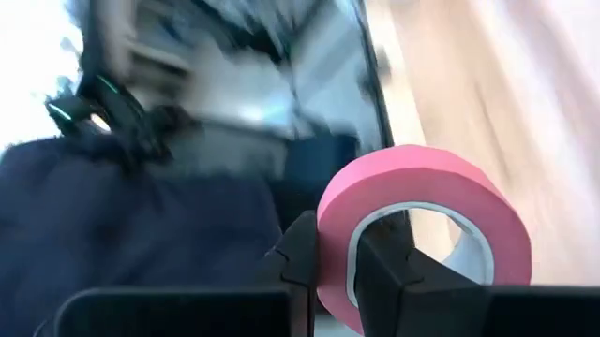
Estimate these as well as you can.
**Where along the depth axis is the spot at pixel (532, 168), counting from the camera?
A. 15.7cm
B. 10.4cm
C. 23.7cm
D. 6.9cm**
C. 23.7cm

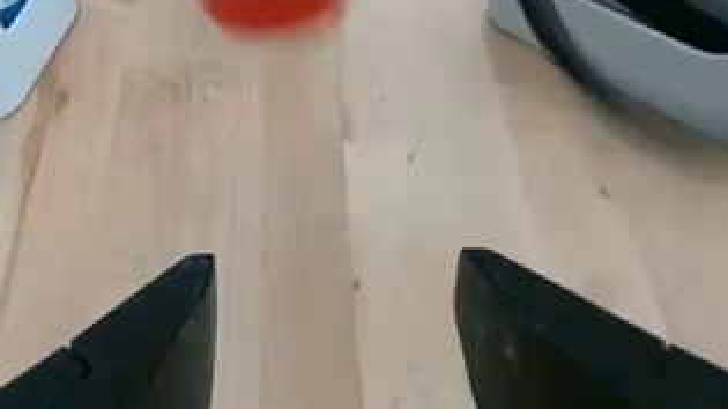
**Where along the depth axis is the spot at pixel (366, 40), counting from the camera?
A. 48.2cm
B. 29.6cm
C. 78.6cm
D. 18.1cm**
A. 48.2cm

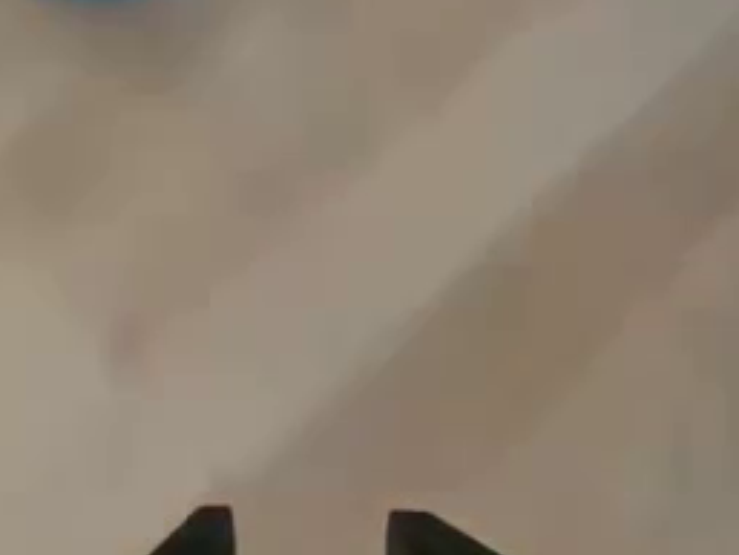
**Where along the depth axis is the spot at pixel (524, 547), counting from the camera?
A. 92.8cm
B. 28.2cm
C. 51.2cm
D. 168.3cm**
B. 28.2cm

